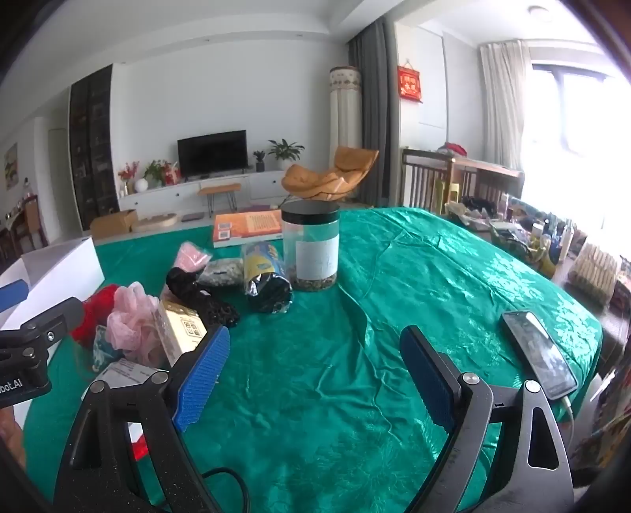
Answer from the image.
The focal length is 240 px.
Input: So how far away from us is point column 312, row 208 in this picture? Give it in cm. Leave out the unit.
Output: 32.9
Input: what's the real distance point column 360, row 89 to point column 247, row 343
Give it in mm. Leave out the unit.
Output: 3072
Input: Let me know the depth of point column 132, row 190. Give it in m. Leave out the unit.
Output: 2.441
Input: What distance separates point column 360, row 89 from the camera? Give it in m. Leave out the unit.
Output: 2.347
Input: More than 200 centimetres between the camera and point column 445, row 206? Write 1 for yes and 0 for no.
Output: 0
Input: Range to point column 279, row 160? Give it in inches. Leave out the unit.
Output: 110.7
